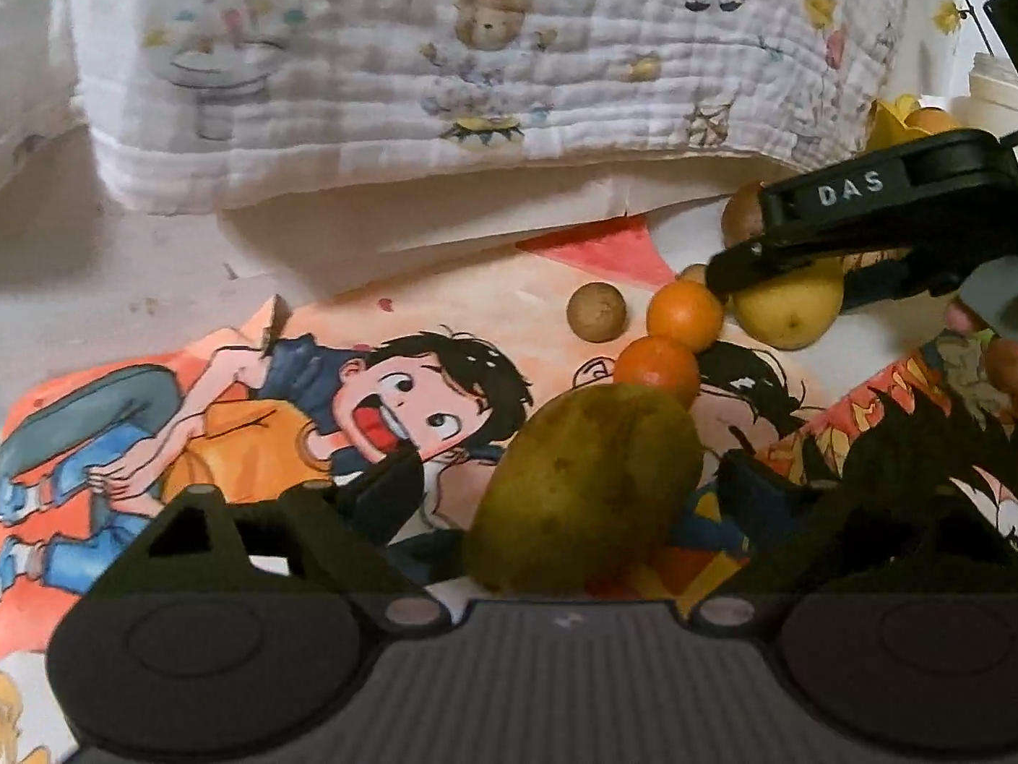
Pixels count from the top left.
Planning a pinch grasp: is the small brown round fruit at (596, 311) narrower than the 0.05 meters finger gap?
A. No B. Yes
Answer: B. Yes
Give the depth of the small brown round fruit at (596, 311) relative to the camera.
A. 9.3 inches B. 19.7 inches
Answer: A. 9.3 inches
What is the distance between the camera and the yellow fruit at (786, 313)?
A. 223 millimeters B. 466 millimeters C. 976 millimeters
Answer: A. 223 millimeters
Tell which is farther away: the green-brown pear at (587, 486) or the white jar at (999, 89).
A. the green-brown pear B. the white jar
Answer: B. the white jar
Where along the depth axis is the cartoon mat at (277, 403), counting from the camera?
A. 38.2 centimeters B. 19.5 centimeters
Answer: B. 19.5 centimeters
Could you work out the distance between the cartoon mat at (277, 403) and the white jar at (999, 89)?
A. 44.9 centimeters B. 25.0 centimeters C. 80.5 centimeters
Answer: A. 44.9 centimeters
